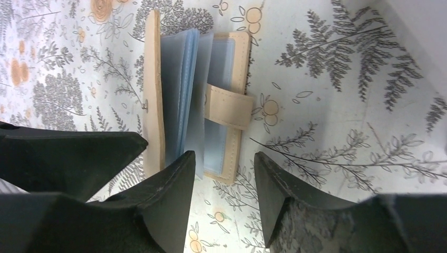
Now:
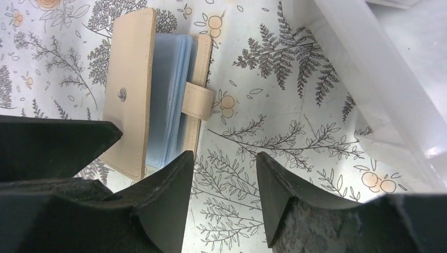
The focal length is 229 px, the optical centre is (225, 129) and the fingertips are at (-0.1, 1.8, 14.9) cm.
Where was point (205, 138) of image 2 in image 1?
[248, 148]
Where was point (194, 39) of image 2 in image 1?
[229, 38]
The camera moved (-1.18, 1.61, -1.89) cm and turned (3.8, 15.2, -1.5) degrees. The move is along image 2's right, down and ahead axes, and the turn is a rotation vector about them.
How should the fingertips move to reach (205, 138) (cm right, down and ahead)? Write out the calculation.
Same point in image 1: (248, 148)
Lens distortion: small
Without the rotation = (248, 148) rotated by (-3.8, -15.2, 1.5) degrees = (186, 164)
Parallax in y = 164 - 138 = 26 px
Pixels from centre = 164 - 129 = 35 px
Depth = (focal length × move down - pixels from centre × move ahead) / parallax = (229 × 1.61 - 35 × (-1.89)) / 26 = (368.69 - (-66.15)) / 26 = 434.84 / 26 = 16.7 cm
Right of the camera = (x - centre x) × depth / focal length = (205 - 225) × 16.7 / 229 = -1.5 cm
Down from the camera = (y - centre y) × depth / focal length = (138 - 129) × 16.7 / 229 = 0.7 cm
From the fingertips = (right, down, depth) - fingertips = (-1.5, 0.7, 16.7) - (-0.1, 1.8, 14.9) = (-1.4, -1.1, 1.8) cm
If I closed now, would that point be between the fingertips? no
